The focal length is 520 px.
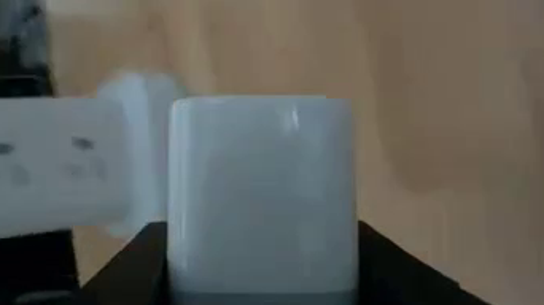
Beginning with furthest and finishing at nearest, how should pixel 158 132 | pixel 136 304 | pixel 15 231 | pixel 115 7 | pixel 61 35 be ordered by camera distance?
pixel 61 35
pixel 115 7
pixel 158 132
pixel 15 231
pixel 136 304

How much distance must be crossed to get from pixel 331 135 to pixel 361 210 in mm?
96

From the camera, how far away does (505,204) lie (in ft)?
0.450

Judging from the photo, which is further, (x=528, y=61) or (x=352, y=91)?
(x=352, y=91)

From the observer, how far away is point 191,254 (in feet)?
0.261

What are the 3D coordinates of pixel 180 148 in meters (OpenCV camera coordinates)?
(-0.015, -0.001, 0.081)

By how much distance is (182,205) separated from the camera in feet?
0.265

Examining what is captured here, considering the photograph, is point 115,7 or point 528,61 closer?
point 528,61

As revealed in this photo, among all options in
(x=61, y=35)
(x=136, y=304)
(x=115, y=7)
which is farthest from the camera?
(x=61, y=35)

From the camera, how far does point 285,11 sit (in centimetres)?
19.5

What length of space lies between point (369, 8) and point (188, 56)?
0.365 ft

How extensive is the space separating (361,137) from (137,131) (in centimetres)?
12.1

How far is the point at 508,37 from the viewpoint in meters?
0.134

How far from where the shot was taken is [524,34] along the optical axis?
0.131m

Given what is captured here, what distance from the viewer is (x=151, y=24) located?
279 millimetres

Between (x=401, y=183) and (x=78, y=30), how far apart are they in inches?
11.53

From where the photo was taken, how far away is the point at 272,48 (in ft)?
0.663

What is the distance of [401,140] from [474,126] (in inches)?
0.90

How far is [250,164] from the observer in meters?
0.081

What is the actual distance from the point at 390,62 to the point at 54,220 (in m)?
0.155

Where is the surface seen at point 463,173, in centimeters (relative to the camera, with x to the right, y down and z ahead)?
(5.0, 0.6, 14.5)

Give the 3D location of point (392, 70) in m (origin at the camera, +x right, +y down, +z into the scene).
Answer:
(0.035, -0.024, 0.161)

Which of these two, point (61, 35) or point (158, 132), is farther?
point (61, 35)
